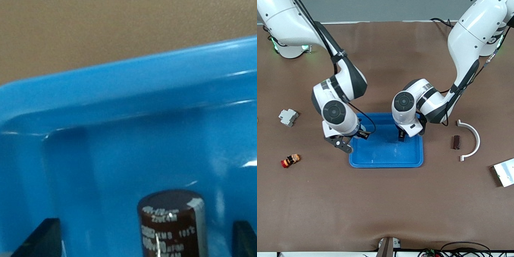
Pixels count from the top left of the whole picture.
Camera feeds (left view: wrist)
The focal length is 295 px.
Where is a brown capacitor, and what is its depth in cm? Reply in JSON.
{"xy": [174, 245], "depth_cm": 11.7}
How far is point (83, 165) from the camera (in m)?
0.15
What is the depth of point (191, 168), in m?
0.14
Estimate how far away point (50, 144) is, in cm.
14.6
